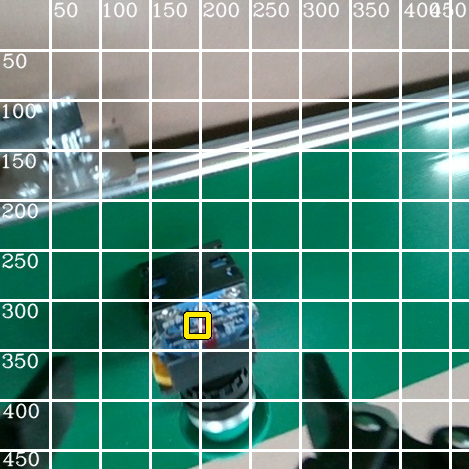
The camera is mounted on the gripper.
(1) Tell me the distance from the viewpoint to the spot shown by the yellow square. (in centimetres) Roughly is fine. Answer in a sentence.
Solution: Looking through the camera, the spot shown by the yellow square is about 16 cm away.
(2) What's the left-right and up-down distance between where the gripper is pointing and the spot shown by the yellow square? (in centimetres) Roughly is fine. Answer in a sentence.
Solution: In the wrist camera view, aligning the jaws with the spot shown by the yellow square takes a move of 0 cm right and 2 cm up.
